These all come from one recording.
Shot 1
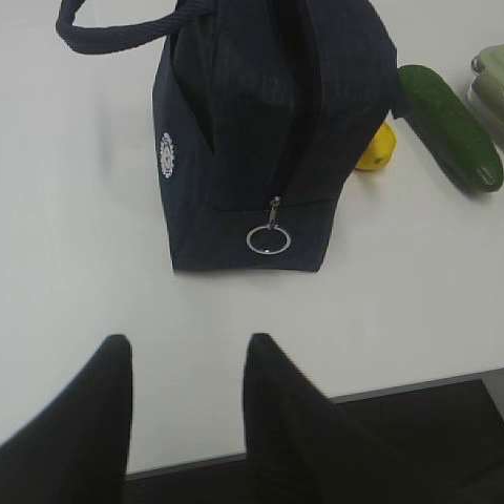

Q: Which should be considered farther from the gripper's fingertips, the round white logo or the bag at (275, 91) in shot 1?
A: the round white logo
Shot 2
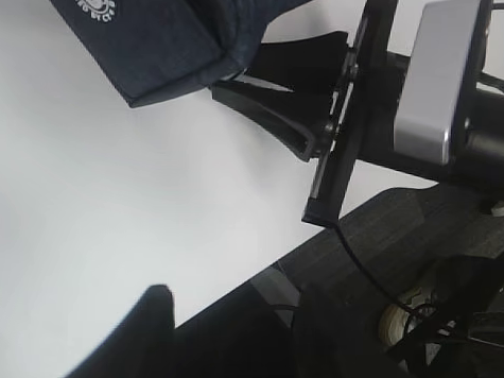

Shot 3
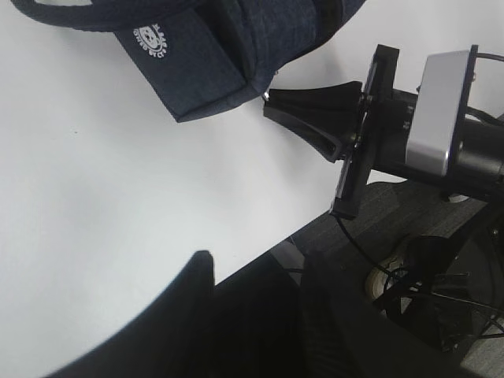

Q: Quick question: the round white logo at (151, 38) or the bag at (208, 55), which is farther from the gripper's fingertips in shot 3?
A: the round white logo
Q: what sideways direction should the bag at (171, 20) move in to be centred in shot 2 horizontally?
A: right
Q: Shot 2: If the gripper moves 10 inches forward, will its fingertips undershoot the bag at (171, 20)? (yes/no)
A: no
